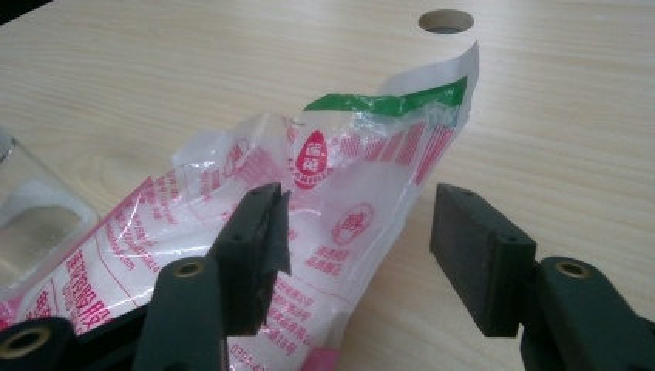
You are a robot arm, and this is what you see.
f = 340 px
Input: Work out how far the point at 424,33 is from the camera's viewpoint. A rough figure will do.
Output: Approx. 31 centimeters
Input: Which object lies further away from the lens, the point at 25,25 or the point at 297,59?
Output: The point at 25,25
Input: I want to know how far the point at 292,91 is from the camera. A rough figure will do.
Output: Approx. 27 centimeters
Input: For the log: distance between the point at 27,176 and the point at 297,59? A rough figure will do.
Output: Approx. 22 centimeters
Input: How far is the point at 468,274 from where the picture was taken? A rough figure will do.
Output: Approx. 8 centimeters
